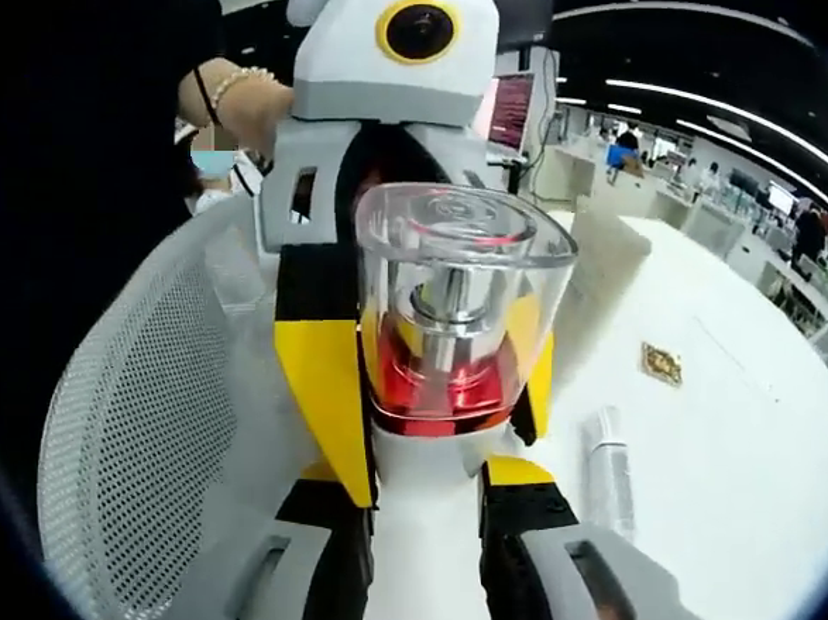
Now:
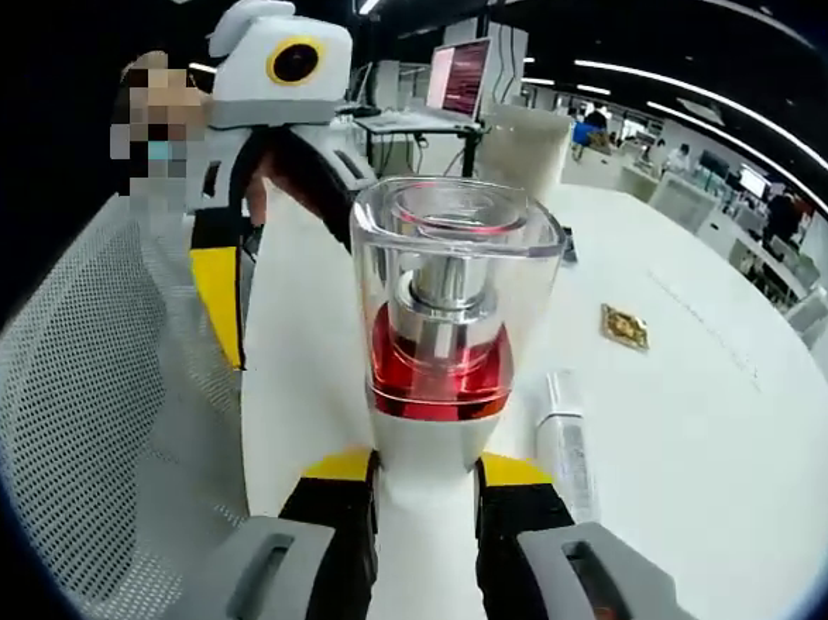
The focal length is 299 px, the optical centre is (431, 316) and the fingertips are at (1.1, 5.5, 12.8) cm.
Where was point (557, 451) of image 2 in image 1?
[606, 476]
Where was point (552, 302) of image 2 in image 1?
[599, 342]
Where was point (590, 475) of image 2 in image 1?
[632, 496]
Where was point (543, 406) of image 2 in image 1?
[593, 437]
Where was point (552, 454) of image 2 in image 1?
[602, 478]
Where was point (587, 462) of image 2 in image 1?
[630, 485]
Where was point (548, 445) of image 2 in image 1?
[598, 471]
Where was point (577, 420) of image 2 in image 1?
[623, 448]
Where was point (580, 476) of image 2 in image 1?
[625, 498]
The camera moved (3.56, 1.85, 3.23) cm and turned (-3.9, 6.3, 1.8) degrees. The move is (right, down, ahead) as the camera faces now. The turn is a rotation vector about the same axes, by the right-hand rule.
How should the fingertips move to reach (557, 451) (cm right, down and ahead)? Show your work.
In image 1: (606, 476)
Lens distortion: too large to triangulate
Depth ≈ 15.8 cm
Right of the camera ≈ 7.7 cm
Down from the camera ≈ 8.3 cm
From the fingertips = (right, down, depth) − fingertips = (7.7, 8.3, 15.8) − (1.1, 5.5, 12.8) = (6.6, 2.8, 3.0) cm
Between the fingers? no
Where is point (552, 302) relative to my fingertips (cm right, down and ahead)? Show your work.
In image 1: (599, 342)
Lens distortion: too large to triangulate
Depth ≈ 31.6 cm
Right of the camera ≈ 13.5 cm
Down from the camera ≈ -1.6 cm
From the fingertips = (right, down, depth) − fingertips = (13.5, -1.6, 31.6) − (1.1, 5.5, 12.8) = (12.4, -7.1, 18.8) cm
Between the fingers? no
